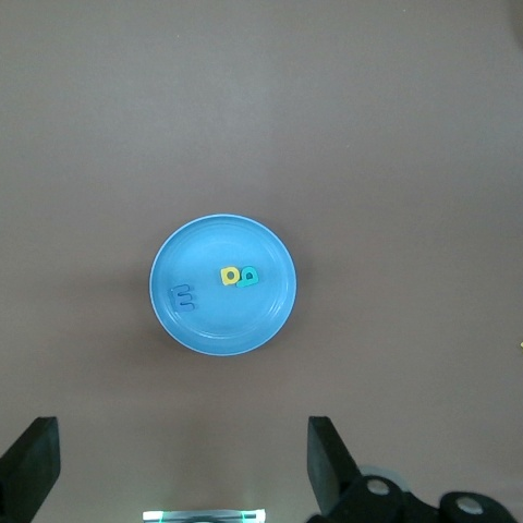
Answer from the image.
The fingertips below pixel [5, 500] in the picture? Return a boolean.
False

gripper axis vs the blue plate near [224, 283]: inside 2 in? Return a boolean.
True

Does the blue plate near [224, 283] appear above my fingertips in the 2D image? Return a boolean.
True

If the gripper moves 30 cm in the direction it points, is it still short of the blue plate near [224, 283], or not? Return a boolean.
True

